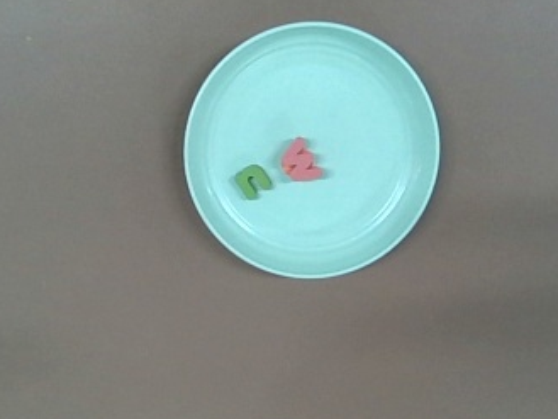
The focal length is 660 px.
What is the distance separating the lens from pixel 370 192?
54.1 cm

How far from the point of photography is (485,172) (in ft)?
1.787

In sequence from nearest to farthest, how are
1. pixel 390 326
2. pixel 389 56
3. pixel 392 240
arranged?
pixel 389 56 < pixel 392 240 < pixel 390 326

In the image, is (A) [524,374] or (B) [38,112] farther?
(A) [524,374]

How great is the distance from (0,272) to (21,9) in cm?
21.5

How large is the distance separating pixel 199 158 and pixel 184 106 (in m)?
0.045

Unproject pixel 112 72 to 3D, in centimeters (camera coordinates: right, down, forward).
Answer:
(-13.1, -10.8, 52.2)

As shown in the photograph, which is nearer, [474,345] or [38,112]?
[38,112]

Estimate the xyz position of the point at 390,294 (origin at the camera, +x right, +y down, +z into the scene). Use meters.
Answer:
(0.096, 0.073, 0.564)

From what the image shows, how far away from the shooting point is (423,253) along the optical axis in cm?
55.7

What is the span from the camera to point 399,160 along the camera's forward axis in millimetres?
534

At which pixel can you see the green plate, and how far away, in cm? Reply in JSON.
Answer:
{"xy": [350, 83], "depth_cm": 52.1}

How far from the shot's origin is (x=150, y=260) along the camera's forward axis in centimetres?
55.4

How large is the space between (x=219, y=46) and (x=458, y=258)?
0.264 m

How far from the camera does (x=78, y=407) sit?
58.0 centimetres

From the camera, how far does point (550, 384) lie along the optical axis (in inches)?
23.00

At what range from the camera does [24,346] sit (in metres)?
0.567

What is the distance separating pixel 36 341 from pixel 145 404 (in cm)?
11.1
